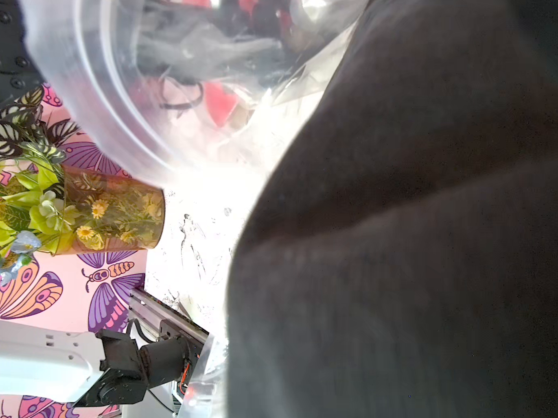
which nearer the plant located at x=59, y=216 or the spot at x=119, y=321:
the plant located at x=59, y=216
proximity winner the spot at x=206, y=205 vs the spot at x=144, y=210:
the spot at x=206, y=205
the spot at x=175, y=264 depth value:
58 cm
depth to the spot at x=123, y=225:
59 cm
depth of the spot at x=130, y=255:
74 cm
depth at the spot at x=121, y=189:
61 cm
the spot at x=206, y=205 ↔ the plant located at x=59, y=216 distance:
26 cm
